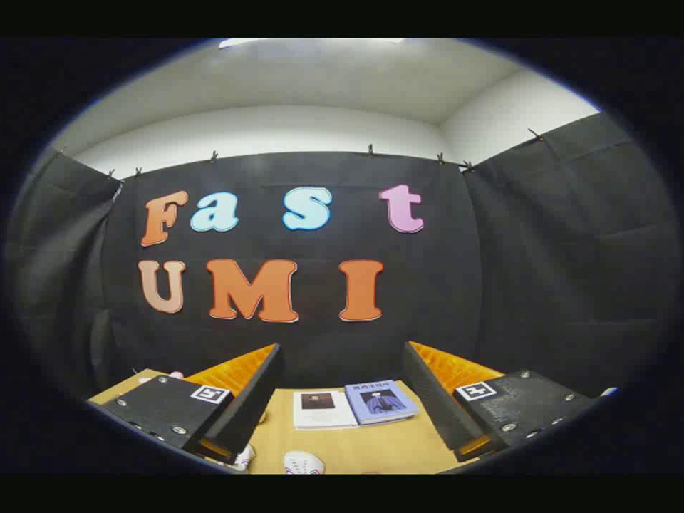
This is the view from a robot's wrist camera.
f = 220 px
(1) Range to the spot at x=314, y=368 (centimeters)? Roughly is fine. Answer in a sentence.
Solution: From where the picture was taken, the spot at x=314, y=368 is about 71 centimeters away.
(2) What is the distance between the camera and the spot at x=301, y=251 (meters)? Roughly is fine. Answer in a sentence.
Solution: The distance between the lens and the spot at x=301, y=251 is 0.72 meters.
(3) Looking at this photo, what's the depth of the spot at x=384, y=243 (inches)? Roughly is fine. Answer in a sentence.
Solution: The estimated depth of the spot at x=384, y=243 from the camera is 30 inches.
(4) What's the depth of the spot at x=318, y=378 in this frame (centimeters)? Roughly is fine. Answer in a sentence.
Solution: The estimated depth of the spot at x=318, y=378 from the camera is 71 centimeters.
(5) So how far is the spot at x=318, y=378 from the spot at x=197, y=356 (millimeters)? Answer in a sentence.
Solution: The distance separating the spot at x=318, y=378 and the spot at x=197, y=356 is roughly 492 millimeters.
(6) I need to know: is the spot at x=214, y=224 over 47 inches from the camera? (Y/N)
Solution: N.
